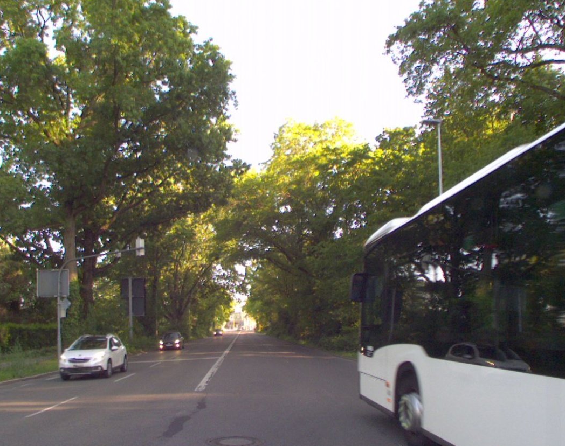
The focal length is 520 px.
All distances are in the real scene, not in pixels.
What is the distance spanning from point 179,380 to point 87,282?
18092 millimetres

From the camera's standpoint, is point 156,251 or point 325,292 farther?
point 156,251

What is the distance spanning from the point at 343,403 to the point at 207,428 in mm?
3475

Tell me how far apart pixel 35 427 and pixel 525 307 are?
26.2ft

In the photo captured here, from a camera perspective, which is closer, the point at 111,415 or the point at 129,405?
the point at 111,415

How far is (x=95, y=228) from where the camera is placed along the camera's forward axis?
3267 centimetres

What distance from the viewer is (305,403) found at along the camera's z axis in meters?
9.79

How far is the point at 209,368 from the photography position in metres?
18.7

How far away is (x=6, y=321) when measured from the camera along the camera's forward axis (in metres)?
39.9

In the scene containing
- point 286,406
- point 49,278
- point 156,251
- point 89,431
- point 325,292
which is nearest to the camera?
point 89,431

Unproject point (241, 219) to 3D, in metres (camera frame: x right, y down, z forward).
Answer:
(-3.39, -0.11, 42.01)

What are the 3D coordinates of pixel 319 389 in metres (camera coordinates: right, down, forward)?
(0.87, 3.95, 12.18)

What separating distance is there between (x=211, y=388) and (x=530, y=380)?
963 cm

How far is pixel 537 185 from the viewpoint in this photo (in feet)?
12.8

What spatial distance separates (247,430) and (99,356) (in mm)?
11920

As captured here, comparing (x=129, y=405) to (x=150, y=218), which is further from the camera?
(x=150, y=218)

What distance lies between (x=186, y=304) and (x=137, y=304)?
26.8 m

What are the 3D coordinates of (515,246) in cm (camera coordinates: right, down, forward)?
(289, 34, 697)

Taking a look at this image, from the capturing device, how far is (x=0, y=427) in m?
7.74

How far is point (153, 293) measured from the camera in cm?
4974

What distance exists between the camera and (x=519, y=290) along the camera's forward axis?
28.6 ft

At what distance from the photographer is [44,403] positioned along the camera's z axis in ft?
35.5

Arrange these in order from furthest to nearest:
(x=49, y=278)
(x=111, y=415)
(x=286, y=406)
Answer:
(x=49, y=278)
(x=286, y=406)
(x=111, y=415)
